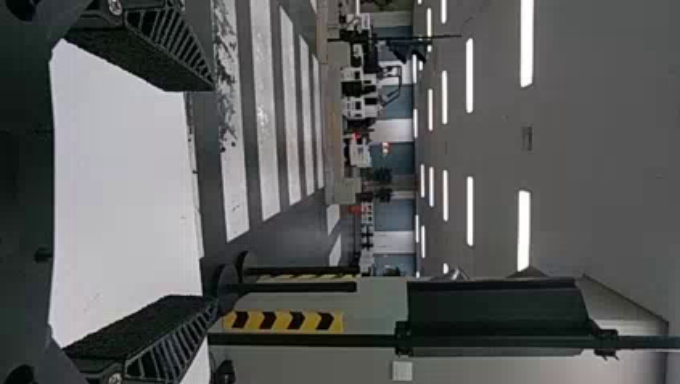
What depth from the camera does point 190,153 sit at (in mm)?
1984

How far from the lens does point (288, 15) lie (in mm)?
4226

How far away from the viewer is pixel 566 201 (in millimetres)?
3026

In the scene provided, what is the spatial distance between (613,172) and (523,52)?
6.559ft

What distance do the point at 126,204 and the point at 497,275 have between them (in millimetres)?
5200

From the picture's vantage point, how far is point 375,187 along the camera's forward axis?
37.734 feet

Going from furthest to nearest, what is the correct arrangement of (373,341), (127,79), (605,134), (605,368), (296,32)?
(296,32) → (605,134) → (605,368) → (373,341) → (127,79)

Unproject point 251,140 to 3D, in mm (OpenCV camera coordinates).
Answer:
(-737, -430, 2924)

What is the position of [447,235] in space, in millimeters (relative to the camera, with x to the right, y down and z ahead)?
(2576, 1039, 8312)

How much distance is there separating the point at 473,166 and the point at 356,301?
436.8cm

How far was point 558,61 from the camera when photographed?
3107 mm

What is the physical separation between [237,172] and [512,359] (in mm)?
2245

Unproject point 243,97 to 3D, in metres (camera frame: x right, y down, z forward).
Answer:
(-0.767, -0.756, 2.786)

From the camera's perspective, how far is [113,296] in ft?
1.350

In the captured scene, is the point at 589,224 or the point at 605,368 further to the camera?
the point at 589,224

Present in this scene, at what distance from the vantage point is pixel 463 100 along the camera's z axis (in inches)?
260.86

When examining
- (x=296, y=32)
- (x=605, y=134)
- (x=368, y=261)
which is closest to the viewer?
(x=605, y=134)

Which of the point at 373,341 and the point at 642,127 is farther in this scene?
the point at 642,127

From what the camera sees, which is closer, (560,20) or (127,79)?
(127,79)

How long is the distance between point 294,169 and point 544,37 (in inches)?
118.81

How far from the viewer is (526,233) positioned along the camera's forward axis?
3873 mm

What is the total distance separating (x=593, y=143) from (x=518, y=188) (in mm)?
1499

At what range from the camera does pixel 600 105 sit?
253.9 centimetres
